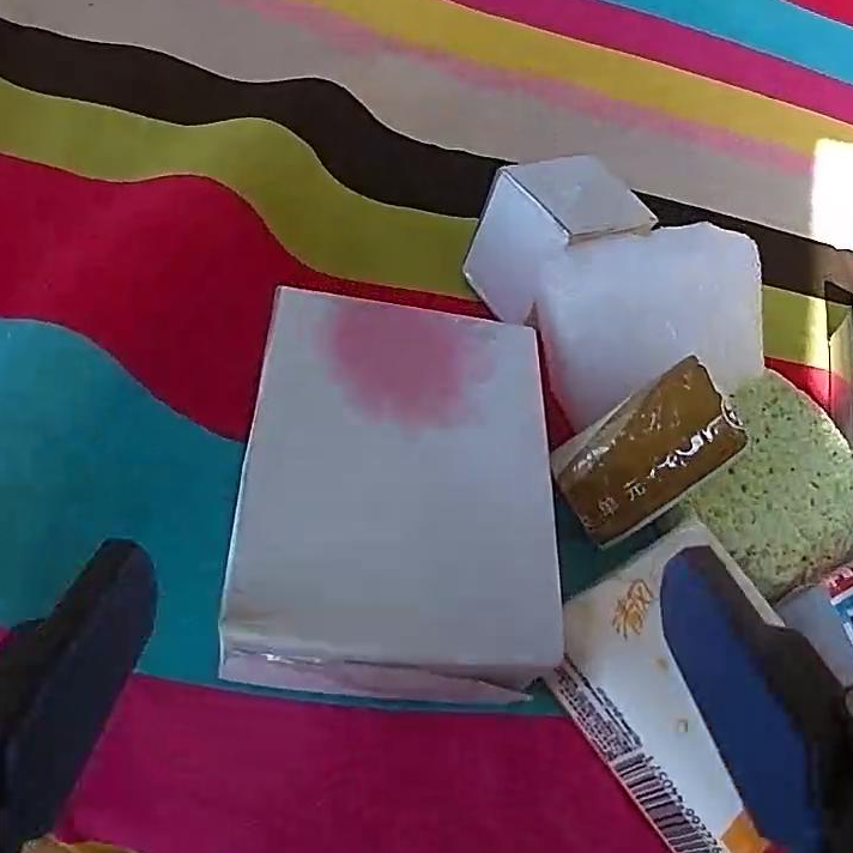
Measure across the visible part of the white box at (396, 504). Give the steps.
True size ≈ 6.4 cm
Edge pixels: (241, 481), (553, 528)
Size in the image = √((553 − 241)² + (528 − 481)²) = 316 px
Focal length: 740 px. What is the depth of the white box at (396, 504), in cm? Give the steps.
Distance = focal length × true size / size in the image = 740 × 6.4 / 316 = 15.0 cm
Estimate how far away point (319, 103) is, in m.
0.26
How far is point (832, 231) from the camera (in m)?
0.33
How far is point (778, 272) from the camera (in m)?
0.29
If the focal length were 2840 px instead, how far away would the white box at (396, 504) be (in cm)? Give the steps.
Distance = focal length × true size / size in the image = 2840 × 6.4 / 316 = 57.5 cm
